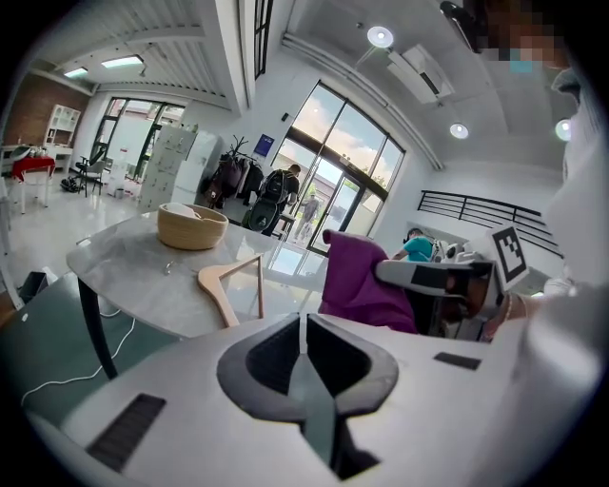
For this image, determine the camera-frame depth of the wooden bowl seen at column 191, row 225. 317 mm.
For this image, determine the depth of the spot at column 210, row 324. 191 mm.
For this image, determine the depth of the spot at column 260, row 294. 325 mm.
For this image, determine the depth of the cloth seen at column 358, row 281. 147 mm.
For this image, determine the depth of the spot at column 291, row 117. 2650 mm.
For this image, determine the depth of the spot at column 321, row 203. 3772 mm.
